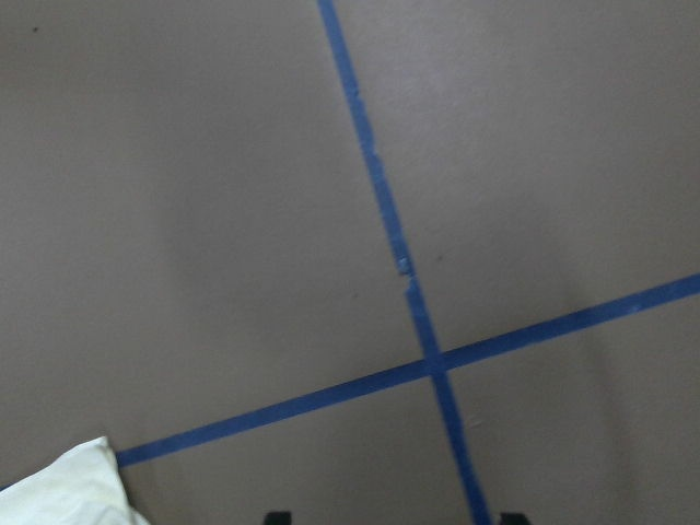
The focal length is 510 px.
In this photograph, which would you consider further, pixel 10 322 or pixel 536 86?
pixel 10 322

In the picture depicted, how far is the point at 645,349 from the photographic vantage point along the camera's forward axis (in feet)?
0.935

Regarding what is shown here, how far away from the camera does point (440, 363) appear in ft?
0.991

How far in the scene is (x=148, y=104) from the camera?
366mm

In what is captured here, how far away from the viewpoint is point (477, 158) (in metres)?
0.318

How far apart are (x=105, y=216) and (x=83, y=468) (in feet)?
0.551

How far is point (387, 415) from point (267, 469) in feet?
0.266

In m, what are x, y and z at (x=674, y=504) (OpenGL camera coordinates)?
(0.174, -0.132, -0.271)

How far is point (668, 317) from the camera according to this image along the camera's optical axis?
0.936 ft

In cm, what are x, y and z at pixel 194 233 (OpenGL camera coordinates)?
(-10.7, 1.9, -34.3)

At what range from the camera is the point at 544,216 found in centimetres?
30.4

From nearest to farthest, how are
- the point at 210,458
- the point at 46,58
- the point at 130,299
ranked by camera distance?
the point at 210,458, the point at 130,299, the point at 46,58

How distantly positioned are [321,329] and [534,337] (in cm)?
12.8

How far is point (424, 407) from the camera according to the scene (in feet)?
0.982

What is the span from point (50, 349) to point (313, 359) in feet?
0.605

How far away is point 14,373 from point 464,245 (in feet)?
1.035

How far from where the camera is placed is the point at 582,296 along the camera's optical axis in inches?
11.57

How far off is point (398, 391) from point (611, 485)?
0.126 metres

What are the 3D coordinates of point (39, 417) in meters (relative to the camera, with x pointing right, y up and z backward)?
(-0.209, -0.105, -0.338)

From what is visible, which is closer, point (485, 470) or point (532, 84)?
point (485, 470)

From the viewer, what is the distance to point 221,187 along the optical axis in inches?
13.59

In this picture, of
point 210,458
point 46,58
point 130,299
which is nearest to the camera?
point 210,458

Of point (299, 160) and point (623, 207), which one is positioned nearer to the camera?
point (623, 207)
